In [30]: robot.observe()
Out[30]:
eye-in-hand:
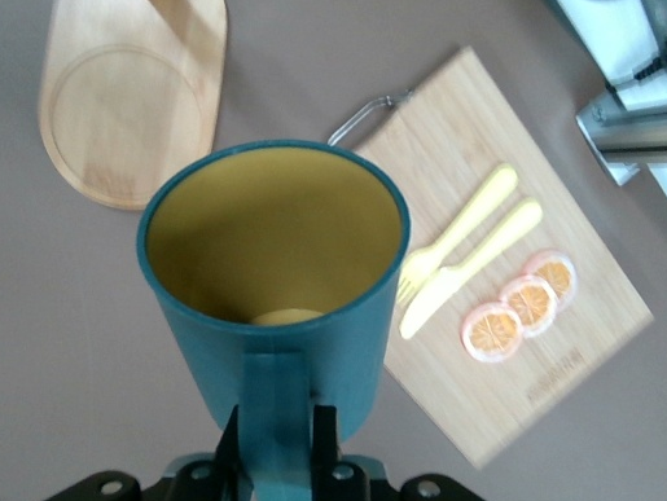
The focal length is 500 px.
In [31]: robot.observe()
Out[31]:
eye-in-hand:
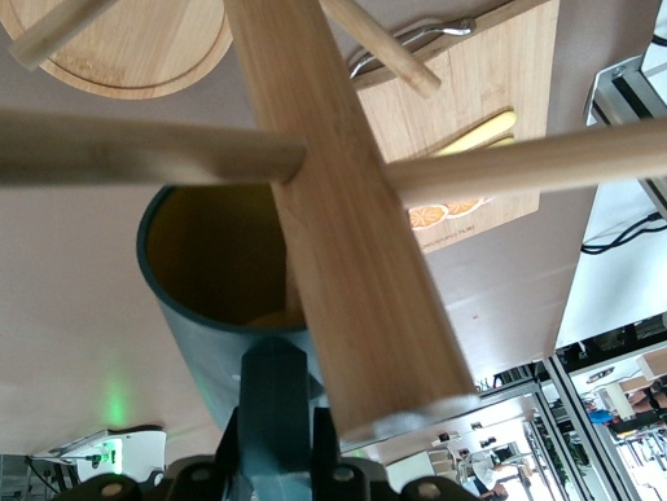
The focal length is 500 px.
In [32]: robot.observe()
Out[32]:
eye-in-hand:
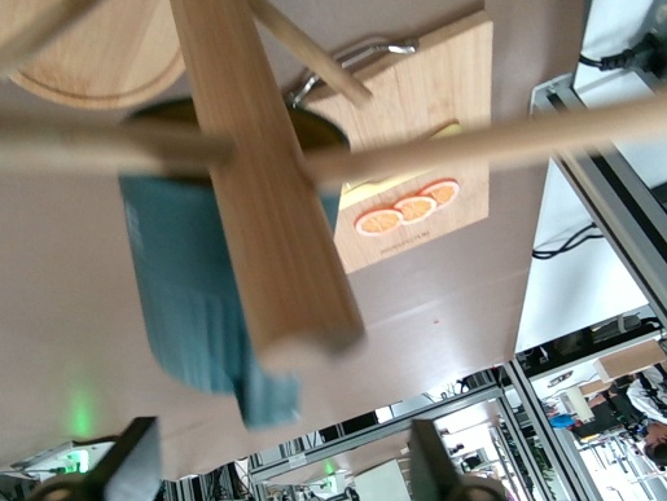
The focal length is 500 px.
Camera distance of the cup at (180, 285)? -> 160 millimeters
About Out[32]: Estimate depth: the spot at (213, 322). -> 165 millimeters
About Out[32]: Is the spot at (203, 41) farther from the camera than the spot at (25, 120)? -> yep
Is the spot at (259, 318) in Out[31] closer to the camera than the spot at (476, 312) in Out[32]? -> yep
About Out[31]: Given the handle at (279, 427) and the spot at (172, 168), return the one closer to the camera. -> the spot at (172, 168)
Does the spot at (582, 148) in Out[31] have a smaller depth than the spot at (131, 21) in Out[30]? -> yep
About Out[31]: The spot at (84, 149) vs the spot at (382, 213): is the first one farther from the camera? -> nope
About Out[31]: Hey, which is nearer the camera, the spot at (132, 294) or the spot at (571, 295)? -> the spot at (132, 294)
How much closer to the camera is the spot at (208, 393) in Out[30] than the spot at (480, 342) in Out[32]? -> 1142 millimeters
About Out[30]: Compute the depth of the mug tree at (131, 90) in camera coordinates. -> 403 millimeters
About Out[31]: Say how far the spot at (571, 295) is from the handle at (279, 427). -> 1089 millimeters
